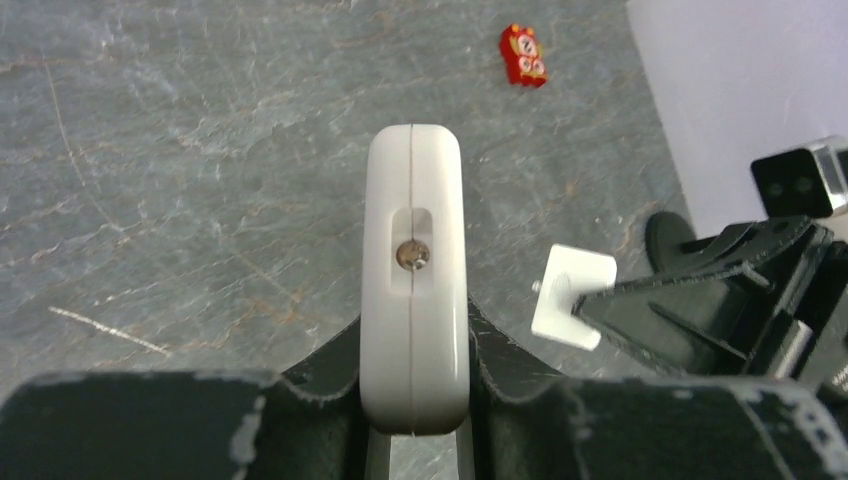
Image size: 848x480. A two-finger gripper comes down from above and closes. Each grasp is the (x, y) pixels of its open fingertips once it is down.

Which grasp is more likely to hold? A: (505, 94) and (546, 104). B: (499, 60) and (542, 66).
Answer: B

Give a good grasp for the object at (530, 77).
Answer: [[496, 69], [551, 89]]

